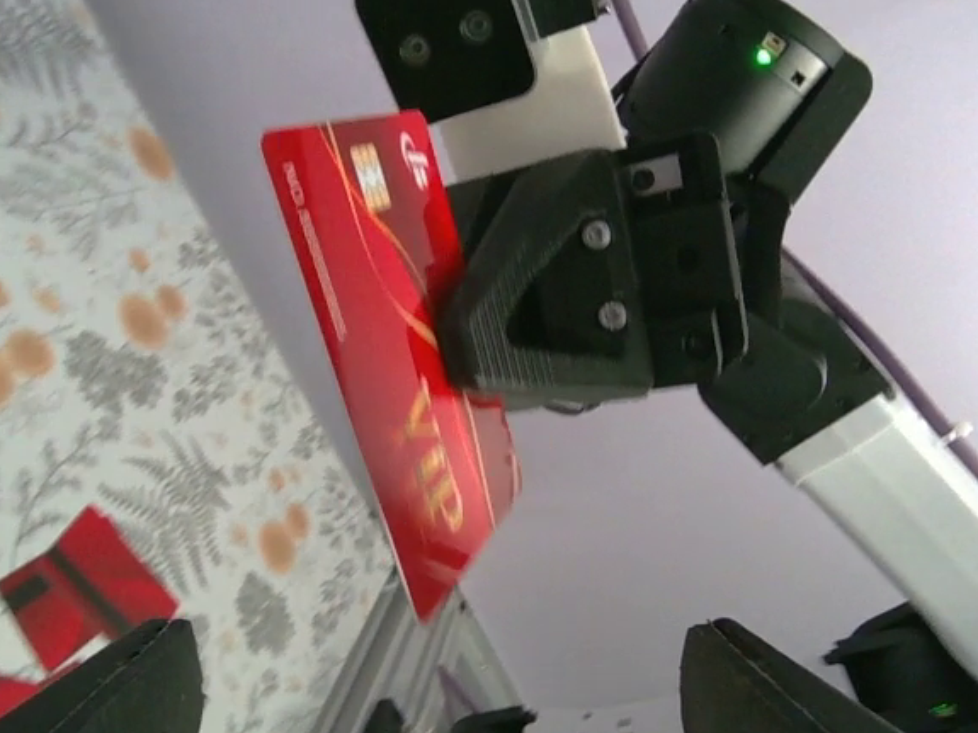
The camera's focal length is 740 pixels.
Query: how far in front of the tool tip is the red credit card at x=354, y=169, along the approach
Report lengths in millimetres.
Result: 56 millimetres.
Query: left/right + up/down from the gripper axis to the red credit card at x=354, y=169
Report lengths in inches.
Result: 0.6 inches left, 2.1 inches up.
